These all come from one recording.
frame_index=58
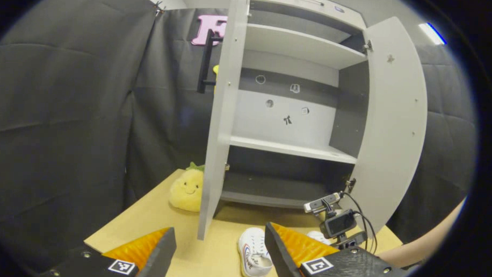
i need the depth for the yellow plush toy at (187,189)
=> 568 mm
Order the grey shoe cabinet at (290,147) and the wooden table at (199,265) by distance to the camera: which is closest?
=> the wooden table
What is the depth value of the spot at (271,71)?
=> 704 mm
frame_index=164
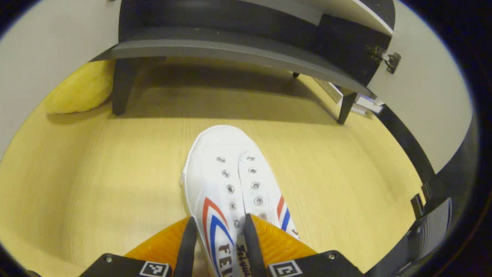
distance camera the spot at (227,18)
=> 327 mm
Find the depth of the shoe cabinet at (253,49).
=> 200 mm
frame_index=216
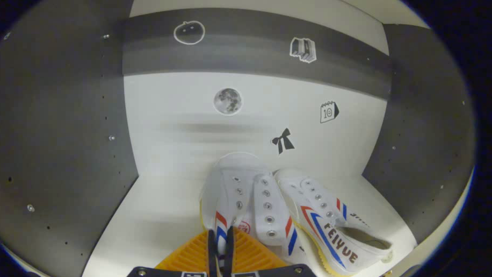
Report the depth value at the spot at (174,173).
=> 296 mm
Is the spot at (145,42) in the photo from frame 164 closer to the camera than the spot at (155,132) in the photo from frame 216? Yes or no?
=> yes
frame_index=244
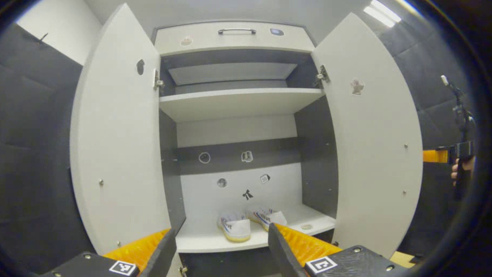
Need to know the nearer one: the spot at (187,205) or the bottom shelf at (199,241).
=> the bottom shelf at (199,241)
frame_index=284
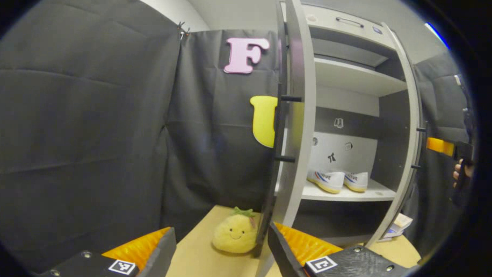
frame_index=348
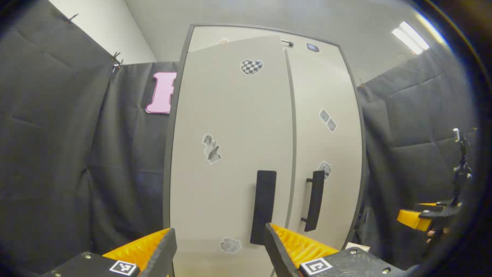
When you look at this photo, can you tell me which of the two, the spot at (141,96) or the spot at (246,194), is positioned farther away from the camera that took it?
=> the spot at (141,96)
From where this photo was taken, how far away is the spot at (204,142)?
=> 381 mm
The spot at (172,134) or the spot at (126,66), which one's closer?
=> the spot at (172,134)
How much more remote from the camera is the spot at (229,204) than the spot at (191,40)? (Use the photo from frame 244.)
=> 218 mm
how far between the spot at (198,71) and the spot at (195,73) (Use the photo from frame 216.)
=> 5 mm
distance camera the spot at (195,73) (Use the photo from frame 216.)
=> 221 mm
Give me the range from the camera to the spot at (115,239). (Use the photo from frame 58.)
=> 296 mm
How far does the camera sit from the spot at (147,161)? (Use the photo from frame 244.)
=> 325 mm
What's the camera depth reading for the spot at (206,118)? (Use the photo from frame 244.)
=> 659 mm
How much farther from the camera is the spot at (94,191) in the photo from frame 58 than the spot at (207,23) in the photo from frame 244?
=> 187 mm
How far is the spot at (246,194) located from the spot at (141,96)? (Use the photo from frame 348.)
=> 927 mm
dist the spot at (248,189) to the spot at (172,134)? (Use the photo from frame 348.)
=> 231 mm
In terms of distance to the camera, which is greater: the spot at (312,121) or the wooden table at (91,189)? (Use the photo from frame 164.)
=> the spot at (312,121)
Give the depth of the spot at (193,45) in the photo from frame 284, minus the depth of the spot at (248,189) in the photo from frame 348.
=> 646 mm
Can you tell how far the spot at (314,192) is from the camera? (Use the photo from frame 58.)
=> 640 mm
